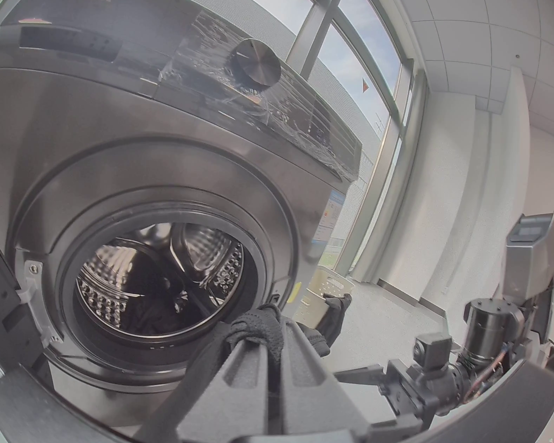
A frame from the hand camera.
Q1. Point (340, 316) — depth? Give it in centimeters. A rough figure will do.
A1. 65

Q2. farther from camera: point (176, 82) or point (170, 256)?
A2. point (170, 256)

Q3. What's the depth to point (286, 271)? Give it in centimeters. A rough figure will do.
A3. 35

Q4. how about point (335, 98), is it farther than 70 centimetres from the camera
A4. yes

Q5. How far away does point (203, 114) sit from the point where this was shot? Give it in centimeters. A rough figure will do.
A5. 16

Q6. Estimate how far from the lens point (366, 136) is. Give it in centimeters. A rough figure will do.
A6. 153

